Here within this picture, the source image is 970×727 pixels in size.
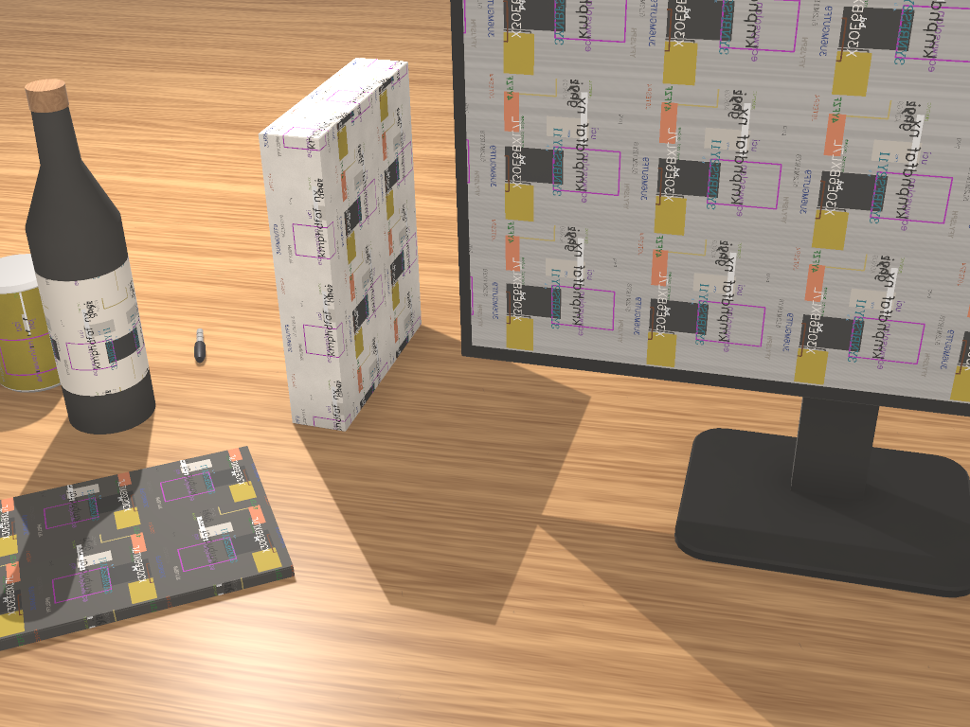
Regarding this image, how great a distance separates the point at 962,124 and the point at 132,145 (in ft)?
3.943

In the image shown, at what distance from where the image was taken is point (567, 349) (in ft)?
3.093

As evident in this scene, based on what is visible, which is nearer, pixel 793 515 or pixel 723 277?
pixel 723 277

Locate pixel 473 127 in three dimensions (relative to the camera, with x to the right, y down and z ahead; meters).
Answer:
(-0.008, -0.168, 0.870)

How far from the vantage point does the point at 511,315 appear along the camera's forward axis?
3.085 feet

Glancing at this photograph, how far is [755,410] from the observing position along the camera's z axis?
1086 millimetres

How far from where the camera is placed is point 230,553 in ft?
3.003

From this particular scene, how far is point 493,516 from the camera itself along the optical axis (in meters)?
0.963

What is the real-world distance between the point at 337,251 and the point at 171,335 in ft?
0.992

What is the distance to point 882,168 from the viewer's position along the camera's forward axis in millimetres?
809

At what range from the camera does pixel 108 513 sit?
0.959 meters

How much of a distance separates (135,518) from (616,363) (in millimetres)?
391

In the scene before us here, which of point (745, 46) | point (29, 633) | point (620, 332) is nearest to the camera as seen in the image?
point (745, 46)

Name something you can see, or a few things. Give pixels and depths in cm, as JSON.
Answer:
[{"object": "monitor", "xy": [739, 247], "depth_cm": 86.4}, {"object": "bottle", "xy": [84, 278], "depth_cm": 99.5}]

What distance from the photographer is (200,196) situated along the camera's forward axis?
1521 millimetres

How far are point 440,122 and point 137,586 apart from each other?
39.51 inches

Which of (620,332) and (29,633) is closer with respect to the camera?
(29,633)

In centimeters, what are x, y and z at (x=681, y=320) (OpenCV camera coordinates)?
(14.5, -3.2, 90.5)
